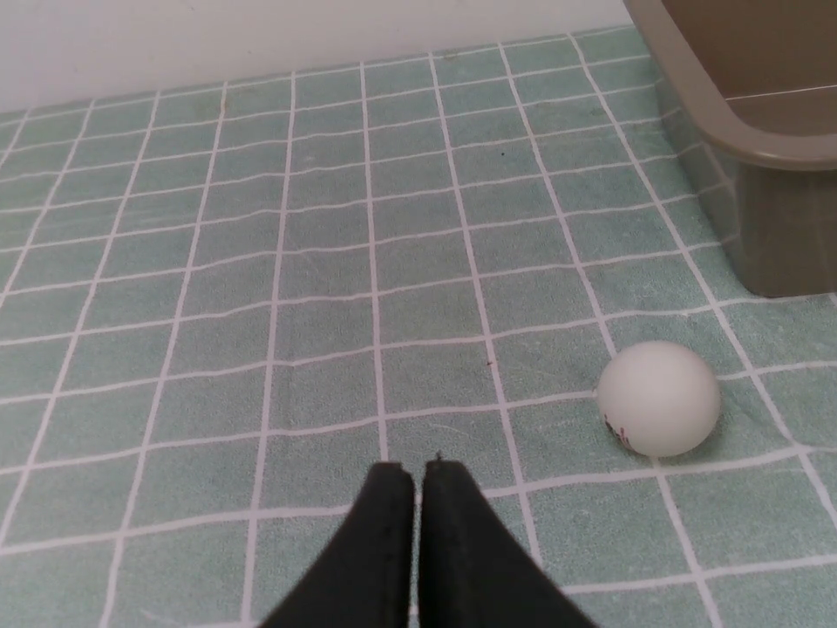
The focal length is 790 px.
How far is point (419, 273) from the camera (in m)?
0.371
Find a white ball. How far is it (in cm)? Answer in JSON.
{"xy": [658, 396], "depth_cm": 25.8}
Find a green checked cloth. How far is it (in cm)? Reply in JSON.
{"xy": [187, 261], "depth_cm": 40.0}
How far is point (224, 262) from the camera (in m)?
0.395
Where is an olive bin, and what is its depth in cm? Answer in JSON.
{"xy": [797, 157], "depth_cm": 25.0}
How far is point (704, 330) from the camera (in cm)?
32.1
